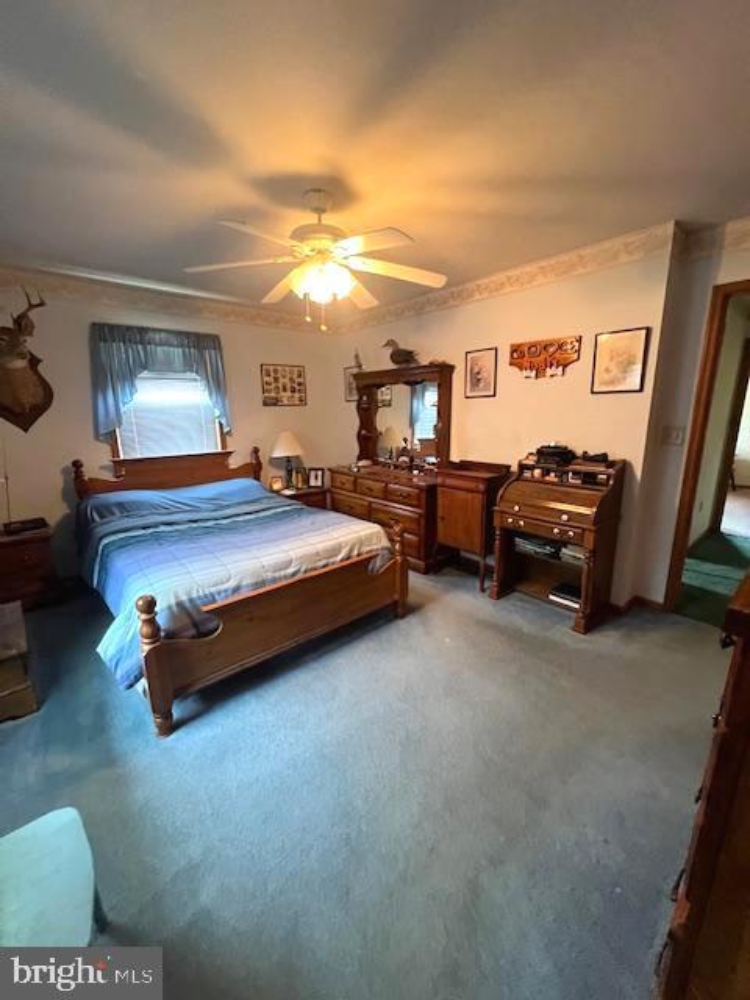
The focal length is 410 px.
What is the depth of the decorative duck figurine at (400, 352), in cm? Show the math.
Opposite edges: (383, 344), (417, 364)
Real size: about 38.0 cm
Size in pixels = sqrt((417 - 383)^2 + (364 - 344)^2) = 39 px
Distance from the camera = focal length * real size / size in pixels = 410 * 38.0 / 39 = 399.5 cm
